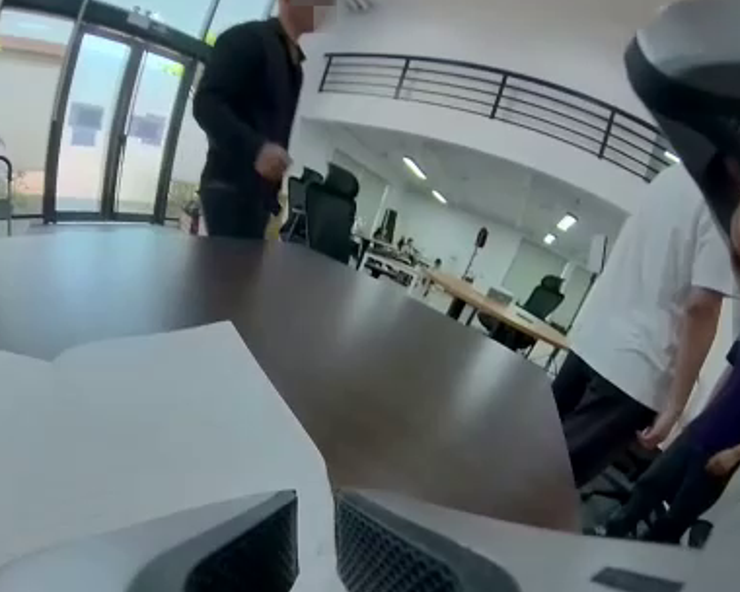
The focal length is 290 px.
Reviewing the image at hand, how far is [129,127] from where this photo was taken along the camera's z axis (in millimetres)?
2915

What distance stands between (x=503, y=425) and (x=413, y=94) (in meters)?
5.262

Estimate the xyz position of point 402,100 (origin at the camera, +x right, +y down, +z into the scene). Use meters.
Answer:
(0.570, -3.080, 4.354)

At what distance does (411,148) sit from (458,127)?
139.7 cm

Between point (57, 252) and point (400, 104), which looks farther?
point (400, 104)

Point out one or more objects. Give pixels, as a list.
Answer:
- notebook [34,454]

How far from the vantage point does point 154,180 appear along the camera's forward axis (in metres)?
3.531

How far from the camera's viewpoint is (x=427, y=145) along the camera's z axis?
4823 mm

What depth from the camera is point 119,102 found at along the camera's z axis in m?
2.653

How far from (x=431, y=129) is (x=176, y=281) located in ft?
15.443

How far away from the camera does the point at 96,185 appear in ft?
9.209

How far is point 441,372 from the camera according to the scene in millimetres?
410

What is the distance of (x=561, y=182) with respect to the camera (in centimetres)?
358.7

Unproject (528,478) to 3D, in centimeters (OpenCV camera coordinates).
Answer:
(16.7, 17.5, 24.8)

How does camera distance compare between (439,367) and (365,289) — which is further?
(365,289)

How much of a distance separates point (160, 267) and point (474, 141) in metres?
4.545

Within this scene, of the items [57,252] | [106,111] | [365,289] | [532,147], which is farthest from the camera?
[532,147]

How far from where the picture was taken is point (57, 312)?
201mm
